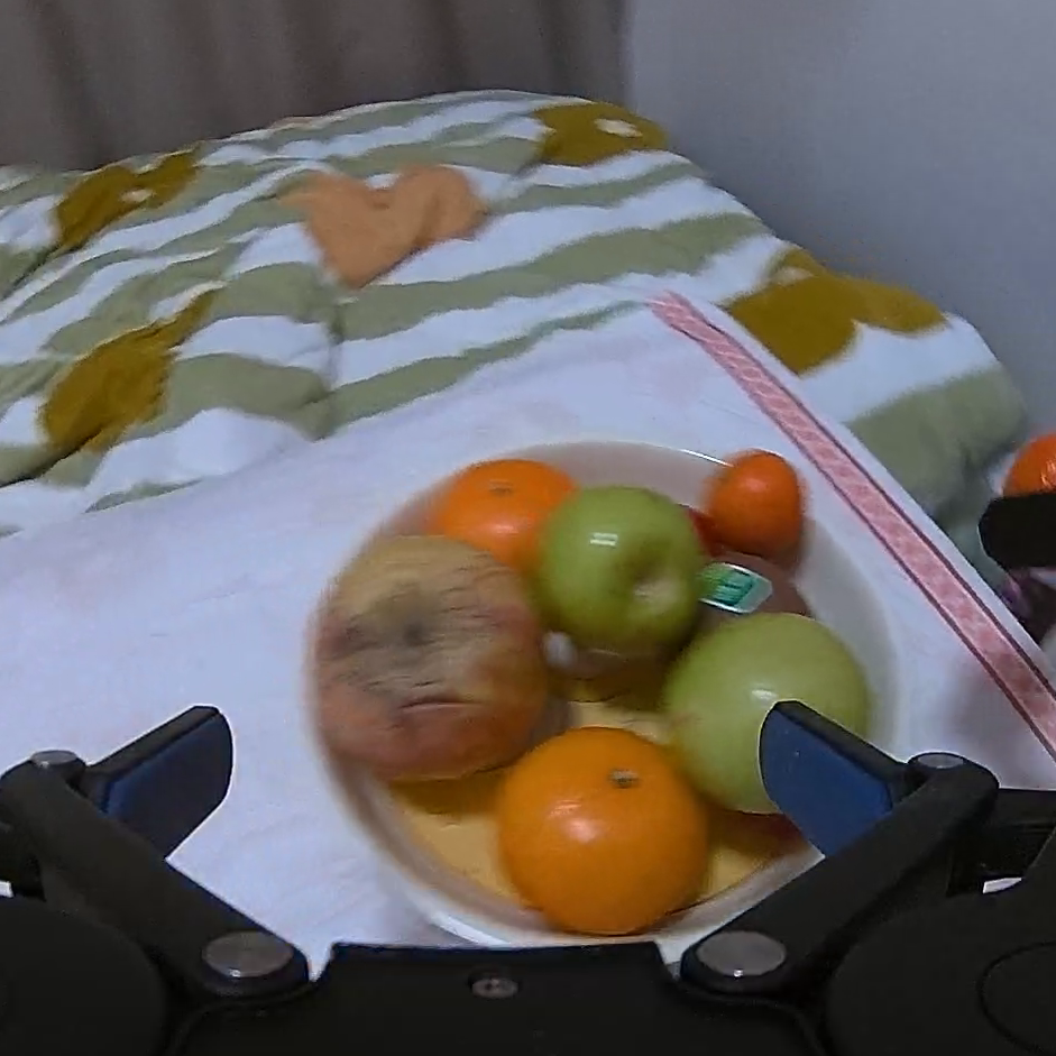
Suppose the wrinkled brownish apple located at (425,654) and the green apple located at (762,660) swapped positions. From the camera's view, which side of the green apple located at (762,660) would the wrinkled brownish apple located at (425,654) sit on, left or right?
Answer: Right
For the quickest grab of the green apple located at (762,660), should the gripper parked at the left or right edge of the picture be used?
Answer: Right
